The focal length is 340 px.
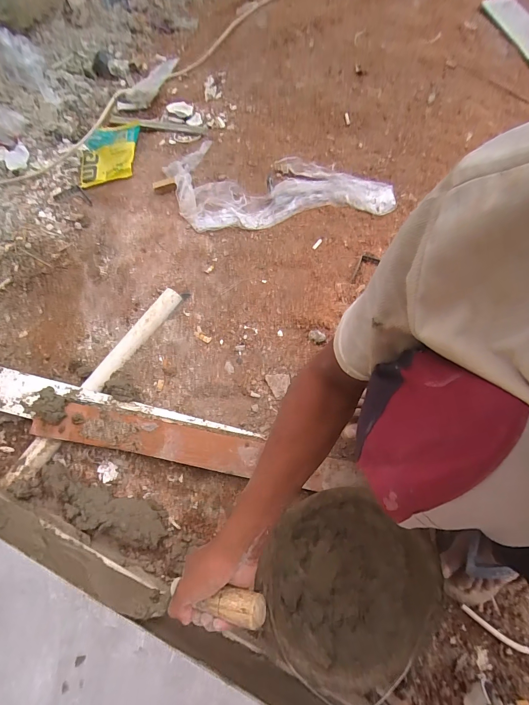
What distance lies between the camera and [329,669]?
459 millimetres

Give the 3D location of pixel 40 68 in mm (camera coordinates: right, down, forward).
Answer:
(-725, -918, 1093)

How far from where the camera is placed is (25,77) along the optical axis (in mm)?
1067

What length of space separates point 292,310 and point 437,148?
625mm

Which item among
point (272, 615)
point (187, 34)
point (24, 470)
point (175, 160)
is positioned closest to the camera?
point (272, 615)

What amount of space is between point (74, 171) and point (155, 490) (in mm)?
914

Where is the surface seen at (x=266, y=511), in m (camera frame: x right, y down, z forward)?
(0.002, 0.191, 0.405)

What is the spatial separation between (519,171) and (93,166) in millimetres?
1096

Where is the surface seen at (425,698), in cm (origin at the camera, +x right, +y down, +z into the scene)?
(26.9, 57.9, 56.5)

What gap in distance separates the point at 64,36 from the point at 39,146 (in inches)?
21.18

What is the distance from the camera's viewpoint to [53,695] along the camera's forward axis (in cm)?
39.2

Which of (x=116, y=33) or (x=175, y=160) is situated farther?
(x=116, y=33)

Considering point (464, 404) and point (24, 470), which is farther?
point (24, 470)

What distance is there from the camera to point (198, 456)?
64.1cm

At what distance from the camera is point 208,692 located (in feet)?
1.295

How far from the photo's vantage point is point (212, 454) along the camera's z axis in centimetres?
64.0

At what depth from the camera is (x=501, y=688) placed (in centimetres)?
57.0

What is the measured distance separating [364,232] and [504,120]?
55.2cm

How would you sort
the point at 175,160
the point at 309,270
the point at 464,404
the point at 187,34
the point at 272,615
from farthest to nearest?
the point at 187,34, the point at 175,160, the point at 309,270, the point at 272,615, the point at 464,404

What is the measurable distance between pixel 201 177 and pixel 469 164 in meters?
0.846

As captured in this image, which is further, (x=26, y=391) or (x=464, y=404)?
(x=26, y=391)

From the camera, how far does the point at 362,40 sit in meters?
1.035

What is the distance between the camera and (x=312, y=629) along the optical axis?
493mm
